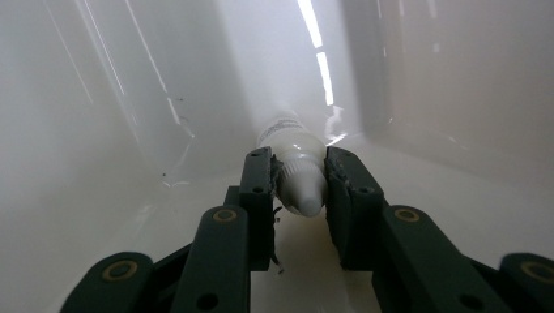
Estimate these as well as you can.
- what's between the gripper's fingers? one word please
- bottle
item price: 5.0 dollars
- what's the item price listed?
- 5.0 dollars
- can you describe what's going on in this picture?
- a dark two-fingered gripper reaches down into a shiny, pale container with smooth walls. between its fingertips is a small white bottle with a ridged, cone-shaped cap. bright streaks of light reflect off the container's surface.
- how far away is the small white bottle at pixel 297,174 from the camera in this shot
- 9.7 centimeters
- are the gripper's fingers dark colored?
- yes, they're dark
